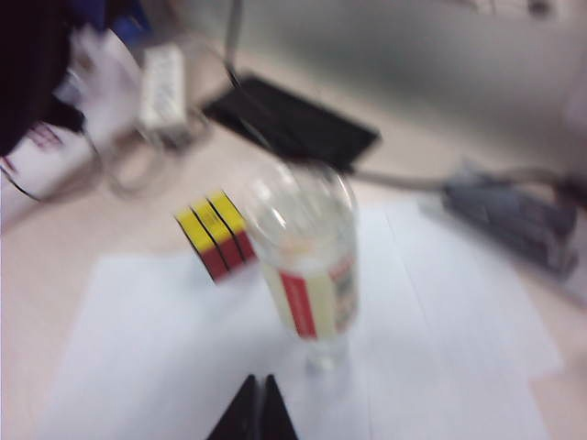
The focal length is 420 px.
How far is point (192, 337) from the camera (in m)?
0.412
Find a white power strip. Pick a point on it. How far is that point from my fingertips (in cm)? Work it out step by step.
Where the fingertips would meet: pixel (259, 381), depth ≈ 9.6 cm
White power strip: pixel (163, 118), depth ≈ 55.7 cm
Forward = object depth − fingertip depth = 55.7 − 9.6 = 46.1 cm
Right of the fingertips ≈ -17.1 cm
Down from the fingertips ≈ -17.0 cm
Distance = √(forward² + right² + down²) = √(46.1² + (-17.1)² + (-17.0)²) = 52.0 cm
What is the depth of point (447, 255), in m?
0.432
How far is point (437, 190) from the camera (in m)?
0.481
